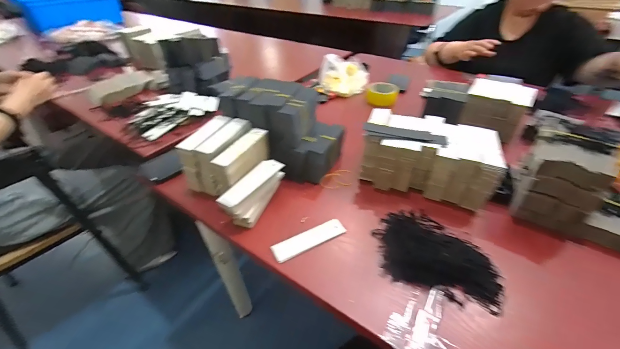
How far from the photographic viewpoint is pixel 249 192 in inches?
18.51

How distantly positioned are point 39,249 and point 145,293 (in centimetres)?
43.5

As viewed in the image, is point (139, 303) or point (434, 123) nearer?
point (434, 123)

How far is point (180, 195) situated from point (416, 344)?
0.484 metres

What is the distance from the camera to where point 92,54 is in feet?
4.124

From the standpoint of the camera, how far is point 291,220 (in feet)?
1.647

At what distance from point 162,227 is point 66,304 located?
79.3 centimetres

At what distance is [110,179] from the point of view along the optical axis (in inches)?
38.59

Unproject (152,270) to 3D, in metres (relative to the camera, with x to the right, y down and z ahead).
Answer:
(-0.765, 0.467, 1.319)

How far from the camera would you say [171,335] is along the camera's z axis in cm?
113.8

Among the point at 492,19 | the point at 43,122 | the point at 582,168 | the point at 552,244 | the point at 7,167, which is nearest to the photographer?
the point at 582,168

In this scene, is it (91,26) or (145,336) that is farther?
(91,26)

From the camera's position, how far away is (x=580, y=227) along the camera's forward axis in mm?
448

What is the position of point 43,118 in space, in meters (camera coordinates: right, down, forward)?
(-1.610, -0.336, 1.644)

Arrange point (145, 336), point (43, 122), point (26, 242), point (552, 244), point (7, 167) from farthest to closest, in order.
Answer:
point (43, 122) > point (145, 336) > point (26, 242) > point (7, 167) > point (552, 244)

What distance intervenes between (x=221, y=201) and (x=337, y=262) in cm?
21.6

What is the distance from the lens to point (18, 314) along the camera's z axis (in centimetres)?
128.1

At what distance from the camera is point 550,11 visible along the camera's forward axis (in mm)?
1292

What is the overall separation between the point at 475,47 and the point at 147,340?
1780 millimetres

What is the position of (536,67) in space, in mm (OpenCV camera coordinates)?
(1179, -555, 1415)

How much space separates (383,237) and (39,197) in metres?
1.004

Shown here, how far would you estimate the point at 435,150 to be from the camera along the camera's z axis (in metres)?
0.501

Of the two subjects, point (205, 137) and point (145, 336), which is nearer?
point (205, 137)
